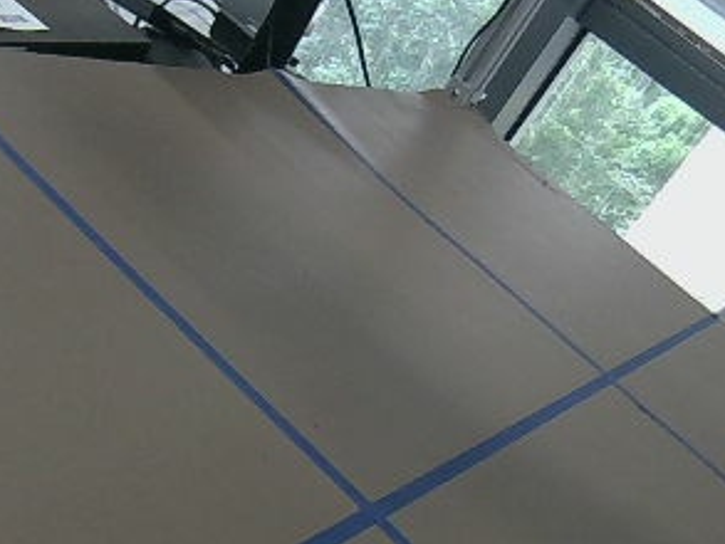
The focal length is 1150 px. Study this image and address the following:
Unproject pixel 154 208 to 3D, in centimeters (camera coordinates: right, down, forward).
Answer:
(-12.5, -3.8, 69.8)

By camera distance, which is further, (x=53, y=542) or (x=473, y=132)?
(x=473, y=132)

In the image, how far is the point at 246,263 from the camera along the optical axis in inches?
27.77

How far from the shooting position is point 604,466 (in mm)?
767

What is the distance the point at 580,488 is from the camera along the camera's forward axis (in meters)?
0.716

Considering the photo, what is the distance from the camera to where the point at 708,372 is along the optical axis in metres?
1.075

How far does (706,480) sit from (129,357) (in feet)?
1.592

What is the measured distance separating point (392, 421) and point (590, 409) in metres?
0.239

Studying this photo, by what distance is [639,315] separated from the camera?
1.093 metres

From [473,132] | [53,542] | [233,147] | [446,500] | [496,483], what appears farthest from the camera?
[473,132]

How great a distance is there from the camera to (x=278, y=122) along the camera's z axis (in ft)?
3.129

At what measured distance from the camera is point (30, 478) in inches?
17.39

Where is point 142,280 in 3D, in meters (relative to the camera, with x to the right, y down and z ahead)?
(-0.118, 0.005, 0.618)

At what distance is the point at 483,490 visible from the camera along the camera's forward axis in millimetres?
642

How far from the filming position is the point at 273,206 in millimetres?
803

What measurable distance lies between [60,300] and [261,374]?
11.4cm

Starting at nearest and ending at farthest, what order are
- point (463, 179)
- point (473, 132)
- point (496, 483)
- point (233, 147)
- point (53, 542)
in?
point (53, 542) < point (496, 483) < point (233, 147) < point (463, 179) < point (473, 132)

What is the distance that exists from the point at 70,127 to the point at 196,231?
0.340 ft

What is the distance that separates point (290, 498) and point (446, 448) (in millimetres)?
153

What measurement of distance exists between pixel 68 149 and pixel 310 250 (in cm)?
17.5

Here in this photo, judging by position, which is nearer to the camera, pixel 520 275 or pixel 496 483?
pixel 496 483

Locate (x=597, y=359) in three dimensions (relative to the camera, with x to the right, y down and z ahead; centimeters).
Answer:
(18.8, 7.1, 92.4)
